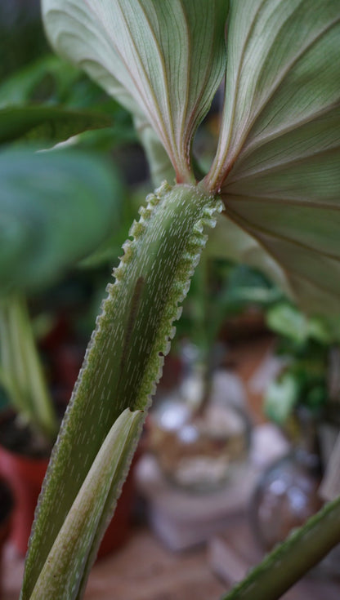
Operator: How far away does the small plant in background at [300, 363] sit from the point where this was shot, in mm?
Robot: ~796 mm
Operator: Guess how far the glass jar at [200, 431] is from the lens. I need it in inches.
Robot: ~34.8 in
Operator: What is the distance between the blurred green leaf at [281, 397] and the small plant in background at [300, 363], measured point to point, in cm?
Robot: ~3.8 cm
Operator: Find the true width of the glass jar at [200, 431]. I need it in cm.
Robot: ~10.4 cm
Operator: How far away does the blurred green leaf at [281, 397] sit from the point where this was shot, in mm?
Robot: ~784 mm
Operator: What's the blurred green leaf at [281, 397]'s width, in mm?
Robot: ~30 mm
